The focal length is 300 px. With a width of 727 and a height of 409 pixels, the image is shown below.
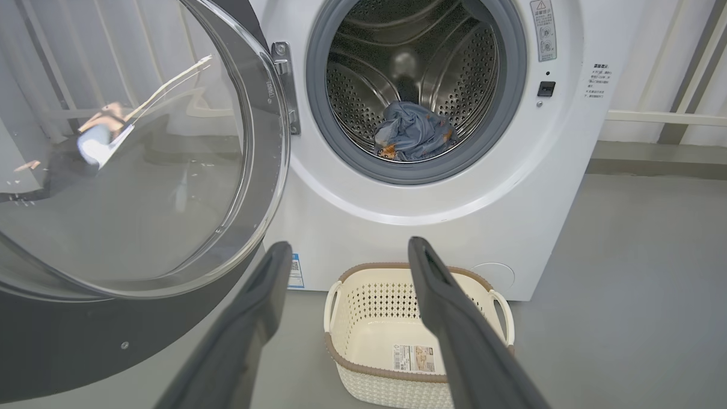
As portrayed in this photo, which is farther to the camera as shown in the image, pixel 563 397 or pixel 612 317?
pixel 612 317

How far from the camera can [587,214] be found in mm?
950

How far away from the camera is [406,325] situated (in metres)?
0.602

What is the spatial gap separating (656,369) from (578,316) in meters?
0.141

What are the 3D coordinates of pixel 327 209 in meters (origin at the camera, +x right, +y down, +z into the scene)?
(-0.066, 0.010, 0.536)

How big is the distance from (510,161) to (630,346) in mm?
437

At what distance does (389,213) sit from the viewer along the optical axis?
548mm

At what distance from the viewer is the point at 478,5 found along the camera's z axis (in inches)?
14.61

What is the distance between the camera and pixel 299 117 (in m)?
0.461

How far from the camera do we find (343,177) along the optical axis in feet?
1.695

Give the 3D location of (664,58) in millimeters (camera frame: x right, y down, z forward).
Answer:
(1131, -551, 1051)

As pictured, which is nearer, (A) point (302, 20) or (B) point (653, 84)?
(A) point (302, 20)

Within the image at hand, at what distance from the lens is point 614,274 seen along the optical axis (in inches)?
28.18

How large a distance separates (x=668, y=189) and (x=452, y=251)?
113.5 cm

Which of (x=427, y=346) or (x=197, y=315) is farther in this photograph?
(x=427, y=346)

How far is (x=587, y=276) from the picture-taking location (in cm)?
71.3

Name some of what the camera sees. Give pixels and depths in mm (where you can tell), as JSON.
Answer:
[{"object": "basket", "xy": [416, 340], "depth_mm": 572}, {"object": "open door", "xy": [113, 165]}]

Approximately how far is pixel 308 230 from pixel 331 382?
267mm
